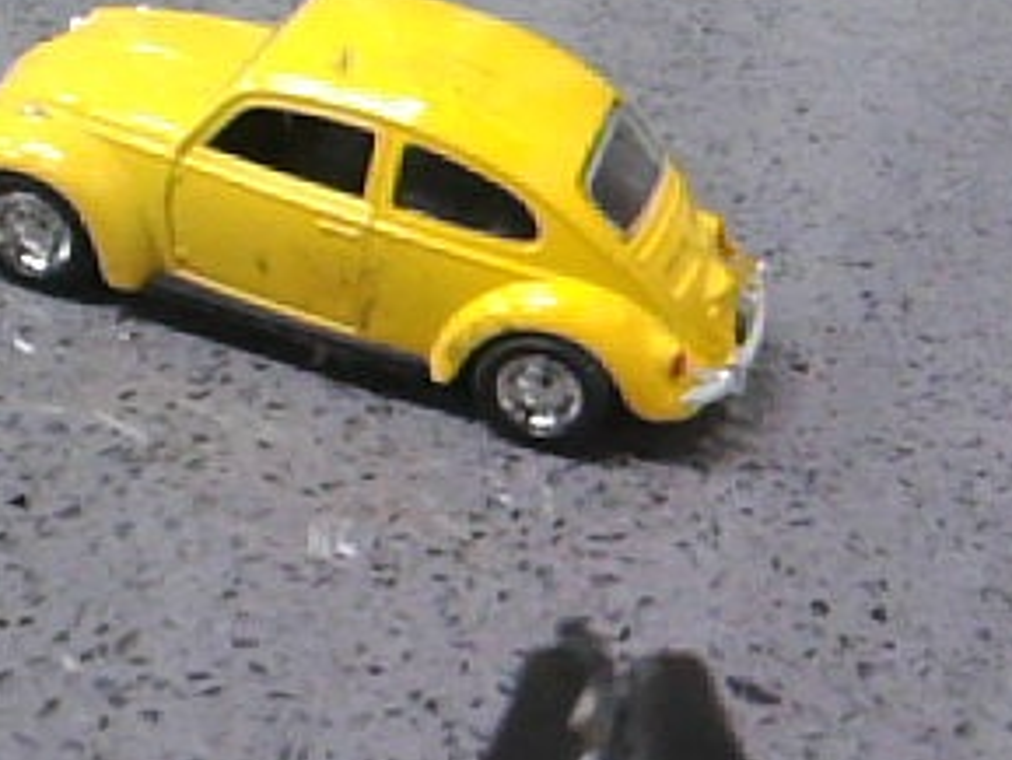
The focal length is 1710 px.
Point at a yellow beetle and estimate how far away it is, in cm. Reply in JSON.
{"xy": [397, 173], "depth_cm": 20.7}
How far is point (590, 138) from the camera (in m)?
0.21
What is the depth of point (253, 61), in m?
0.22
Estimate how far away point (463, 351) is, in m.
0.21
